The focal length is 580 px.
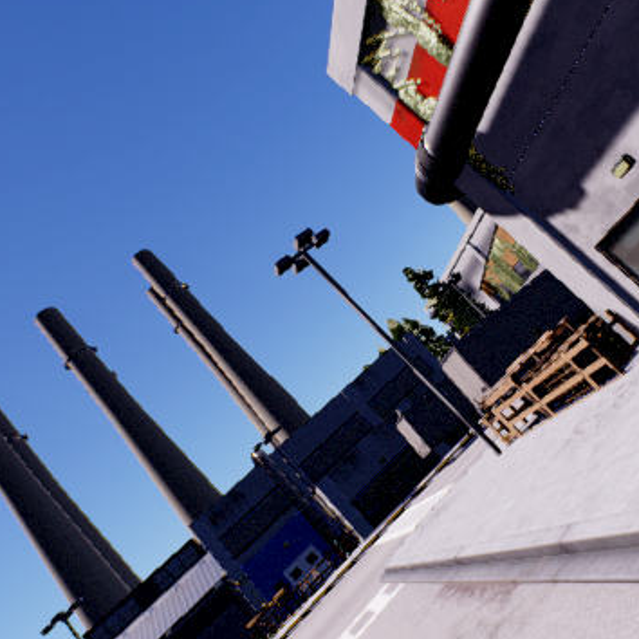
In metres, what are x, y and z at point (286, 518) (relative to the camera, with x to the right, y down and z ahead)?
(-2.20, 15.84, 48.58)

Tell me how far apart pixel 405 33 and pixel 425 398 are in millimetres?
27068

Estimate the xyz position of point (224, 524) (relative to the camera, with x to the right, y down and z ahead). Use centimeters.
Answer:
(-694, 1590, 4826)

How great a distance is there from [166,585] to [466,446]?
33630 mm

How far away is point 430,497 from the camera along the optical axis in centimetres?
2979

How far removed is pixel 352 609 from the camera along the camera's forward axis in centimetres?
2091

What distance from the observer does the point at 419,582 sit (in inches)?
567

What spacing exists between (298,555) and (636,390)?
137 feet

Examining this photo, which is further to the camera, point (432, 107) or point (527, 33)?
point (432, 107)

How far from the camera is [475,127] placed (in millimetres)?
11812

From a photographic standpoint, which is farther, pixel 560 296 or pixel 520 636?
pixel 560 296

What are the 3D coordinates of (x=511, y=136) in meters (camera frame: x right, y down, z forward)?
(4.31, -4.09, 12.10)

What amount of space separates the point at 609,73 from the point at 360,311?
477 inches

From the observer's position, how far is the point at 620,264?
1200cm

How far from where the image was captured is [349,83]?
599 inches

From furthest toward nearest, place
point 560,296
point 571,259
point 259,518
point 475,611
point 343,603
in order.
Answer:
point 259,518 → point 560,296 → point 343,603 → point 571,259 → point 475,611

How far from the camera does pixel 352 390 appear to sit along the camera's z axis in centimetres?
5276

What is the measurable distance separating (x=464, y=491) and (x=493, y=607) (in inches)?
407

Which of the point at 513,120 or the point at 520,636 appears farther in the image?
the point at 513,120

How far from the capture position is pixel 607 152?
1039 centimetres

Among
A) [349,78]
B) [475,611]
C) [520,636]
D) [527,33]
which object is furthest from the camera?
[349,78]

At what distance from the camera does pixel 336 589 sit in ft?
106

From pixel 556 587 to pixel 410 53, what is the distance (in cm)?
1132
